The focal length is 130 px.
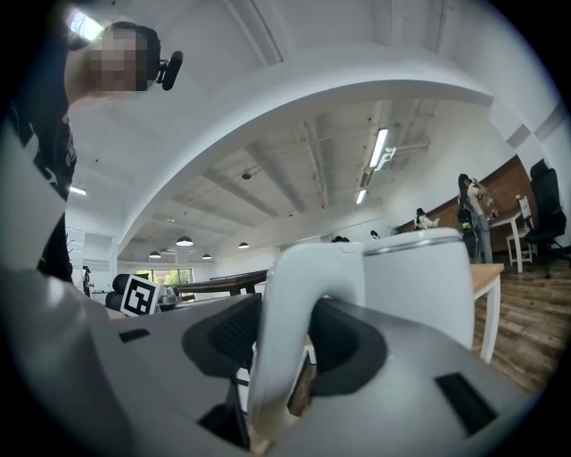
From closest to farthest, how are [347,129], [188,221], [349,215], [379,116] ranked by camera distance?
[379,116], [347,129], [188,221], [349,215]

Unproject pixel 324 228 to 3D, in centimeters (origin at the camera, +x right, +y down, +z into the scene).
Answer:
(185.9, -4.1, 666.2)

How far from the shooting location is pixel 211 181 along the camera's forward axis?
144.94 inches

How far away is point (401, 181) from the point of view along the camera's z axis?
385.6 centimetres

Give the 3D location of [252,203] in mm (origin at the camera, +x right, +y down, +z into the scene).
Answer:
(-1421, -1022, 5352)

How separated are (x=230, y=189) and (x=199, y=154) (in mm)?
3334

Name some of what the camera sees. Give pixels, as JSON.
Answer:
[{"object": "kettle", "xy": [419, 286]}]

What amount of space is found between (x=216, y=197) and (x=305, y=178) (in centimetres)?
332.5

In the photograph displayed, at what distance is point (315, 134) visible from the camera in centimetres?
257.1

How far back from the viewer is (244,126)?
0.982 m

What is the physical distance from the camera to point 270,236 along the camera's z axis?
7181mm

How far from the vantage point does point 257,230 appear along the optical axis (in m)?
7.454

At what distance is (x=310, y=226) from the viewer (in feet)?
22.573

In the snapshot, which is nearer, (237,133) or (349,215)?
(237,133)

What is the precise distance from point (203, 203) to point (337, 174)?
509.5 centimetres

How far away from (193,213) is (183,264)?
2.932 m

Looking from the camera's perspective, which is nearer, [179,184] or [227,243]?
[179,184]

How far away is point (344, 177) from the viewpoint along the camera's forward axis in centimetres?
455.1
